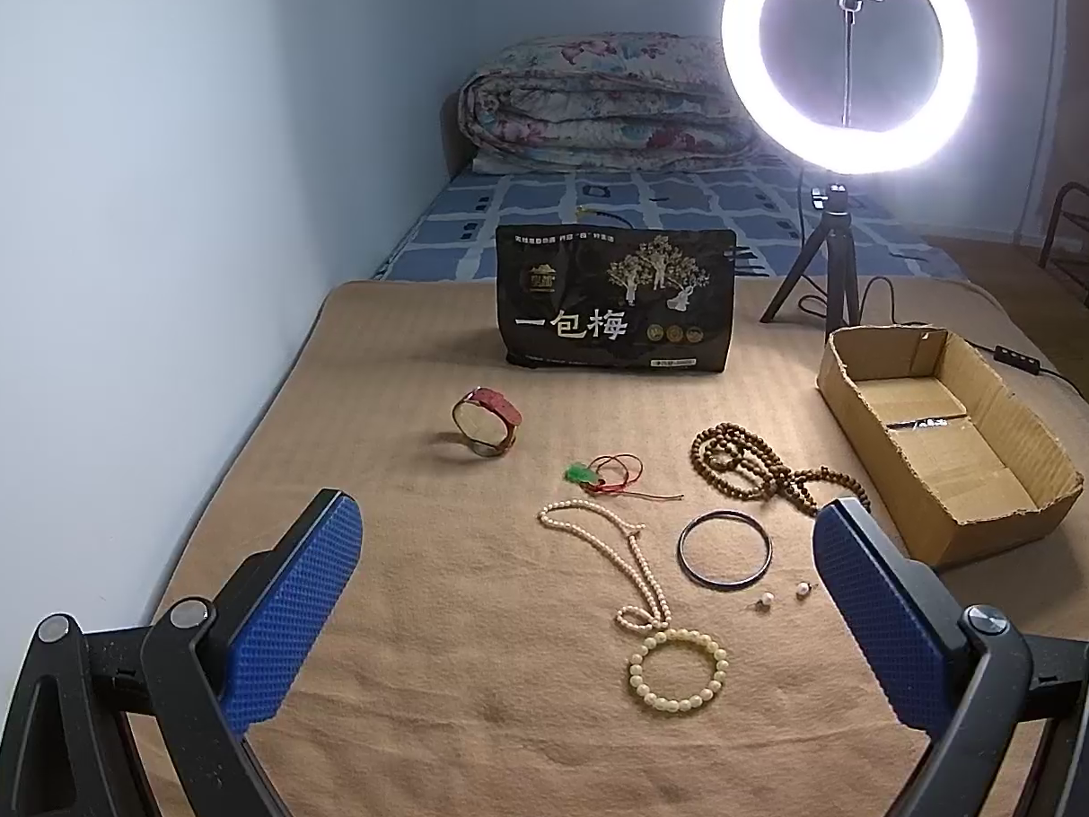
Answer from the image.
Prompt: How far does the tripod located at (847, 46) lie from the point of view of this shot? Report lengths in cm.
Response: Approximately 42.0 centimetres.

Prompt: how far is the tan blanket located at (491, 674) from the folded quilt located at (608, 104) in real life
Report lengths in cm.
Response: Just about 115.8 centimetres.

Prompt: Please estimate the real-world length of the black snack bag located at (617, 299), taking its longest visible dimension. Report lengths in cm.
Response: 23.6 centimetres, roughly.

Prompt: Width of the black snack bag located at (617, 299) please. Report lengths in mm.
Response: I'd estimate 143 millimetres.

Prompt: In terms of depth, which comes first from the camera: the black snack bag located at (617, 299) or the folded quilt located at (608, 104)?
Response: the black snack bag

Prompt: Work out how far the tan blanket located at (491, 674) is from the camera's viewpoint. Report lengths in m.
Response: Maybe 0.296 metres.

